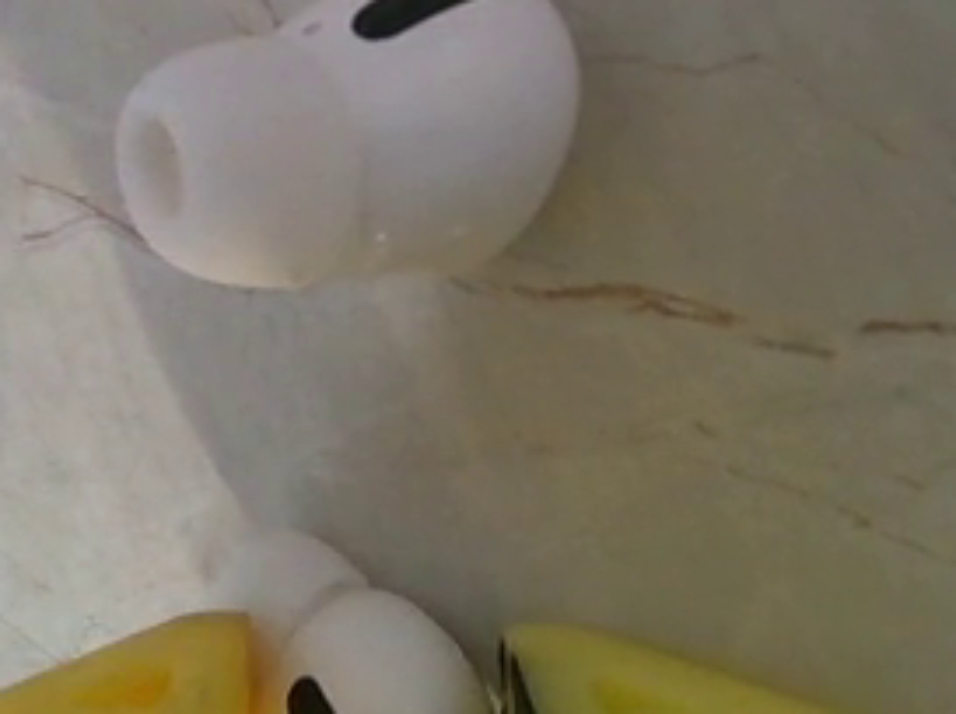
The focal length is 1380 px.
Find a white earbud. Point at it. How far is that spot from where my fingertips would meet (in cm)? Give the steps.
Where the fingertips would meet: at (384, 691), depth ≈ 9.3 cm
White earbud: at (383, 134), depth ≈ 6.5 cm
Ahead = object depth - fingertip depth = 6.5 - 9.3 = -2.8 cm
Right of the fingertips ≈ 0.0 cm
Down from the fingertips ≈ -3.7 cm
Total distance = √(ahead² + right² + down²) = √((-2.8)² + 0.0² + (-3.7)²) = 4.6 cm
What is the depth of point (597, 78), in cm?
7.2
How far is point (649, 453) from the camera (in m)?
0.079
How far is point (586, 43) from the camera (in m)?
0.072
